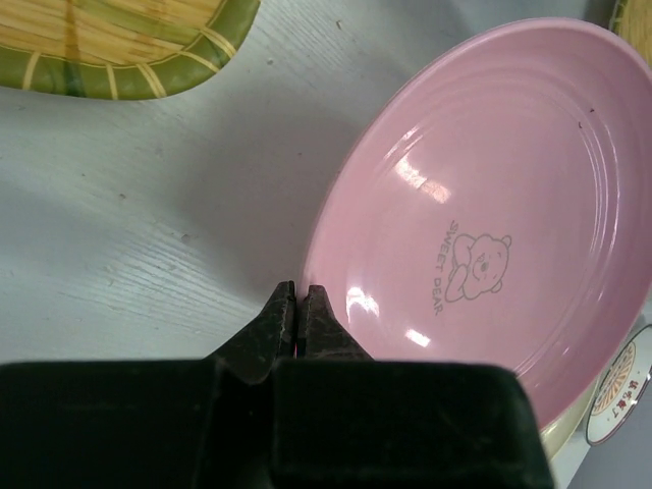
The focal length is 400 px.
depth reading for pixel column 226, row 203 (meters):
0.199
pixel column 289, row 15 observed depth (meters):
0.187
direct distance pixel column 289, row 15–pixel column 610, row 271 (meters):
0.212
larger camera distance pixel column 448, row 184 or pixel column 610, row 271:
pixel column 610, row 271
pixel column 596, row 192 camera range (meters):
0.199
pixel column 534, row 211 depth from viewpoint (meters):
0.191
camera depth of pixel column 24, row 67 (meters):
0.118
